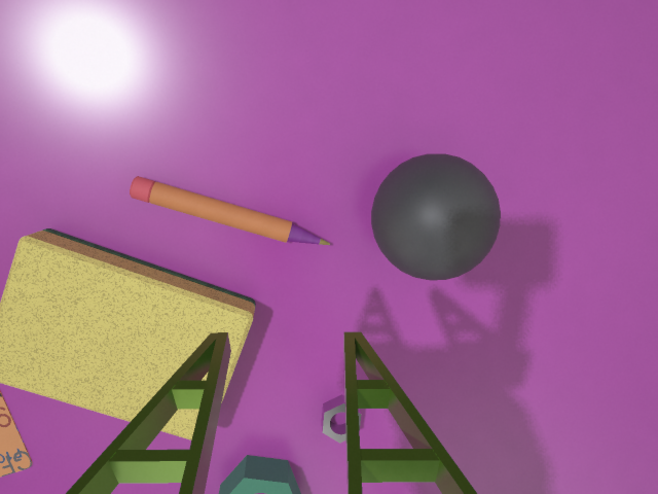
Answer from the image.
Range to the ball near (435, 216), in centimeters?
Its depth is about 21 cm.
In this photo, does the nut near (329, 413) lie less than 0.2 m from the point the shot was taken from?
no
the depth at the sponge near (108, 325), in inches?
It's about 9 in away.
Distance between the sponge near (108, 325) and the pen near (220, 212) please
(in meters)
roughly 0.07 m
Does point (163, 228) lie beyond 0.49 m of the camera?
no
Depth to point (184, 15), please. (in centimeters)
Its depth is about 24 cm.
